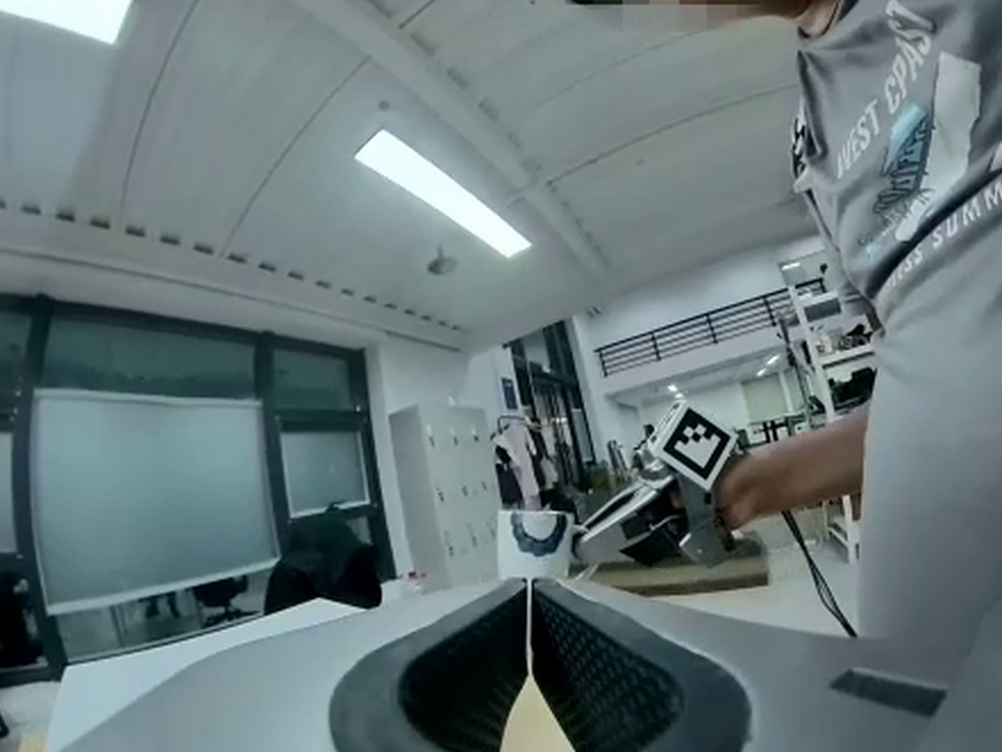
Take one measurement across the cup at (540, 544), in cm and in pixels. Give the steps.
Real size ≈ 7.4 cm
Opposite edges: (496, 544), (571, 544)
Size in pixels = 571 - 496 = 75 px
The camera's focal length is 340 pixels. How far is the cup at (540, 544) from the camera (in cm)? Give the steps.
Depth = focal length * real size / size in pixels = 340 * 7.4 / 75 = 33.5 cm
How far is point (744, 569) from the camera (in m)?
2.29
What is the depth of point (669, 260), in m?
2.97
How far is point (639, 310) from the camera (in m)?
4.39
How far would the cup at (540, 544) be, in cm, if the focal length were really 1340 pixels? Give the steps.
Depth = focal length * real size / size in pixels = 1340 * 7.4 / 75 = 132.2 cm
